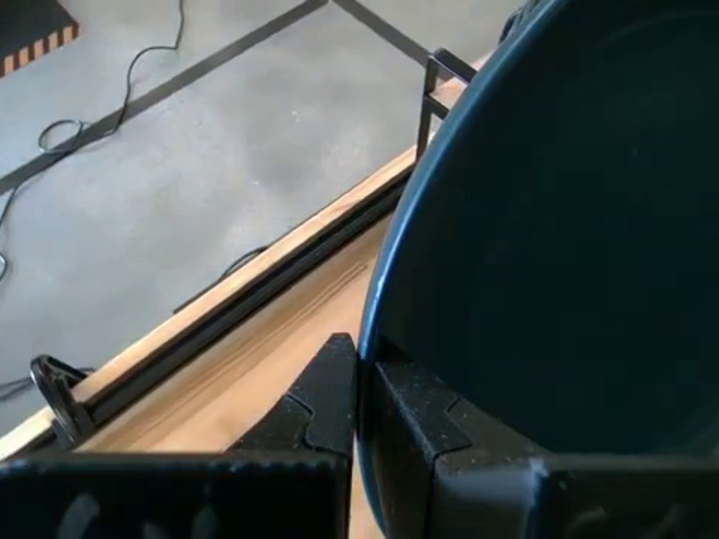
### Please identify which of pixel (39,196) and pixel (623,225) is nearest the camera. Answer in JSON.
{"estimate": "pixel (623,225)"}

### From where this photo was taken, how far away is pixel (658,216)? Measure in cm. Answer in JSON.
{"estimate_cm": 13.9}

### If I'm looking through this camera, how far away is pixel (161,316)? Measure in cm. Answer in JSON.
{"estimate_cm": 132.9}

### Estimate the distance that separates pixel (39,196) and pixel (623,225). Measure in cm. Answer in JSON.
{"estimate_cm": 180.8}

